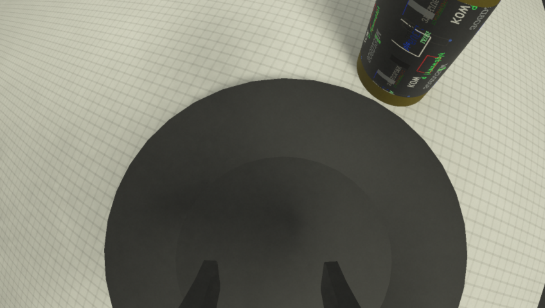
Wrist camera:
Point <418, 274> — depth (centimeters)? Format: JSON
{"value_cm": 14.3}

The plate near <286, 205> — depth (centimeters)? Format: JSON
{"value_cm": 16.7}

Point <425, 290> — depth (centimeters)? Format: JSON
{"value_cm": 13.8}

Point <202, 125> — depth (centimeters)? Format: JSON
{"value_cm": 17.6}

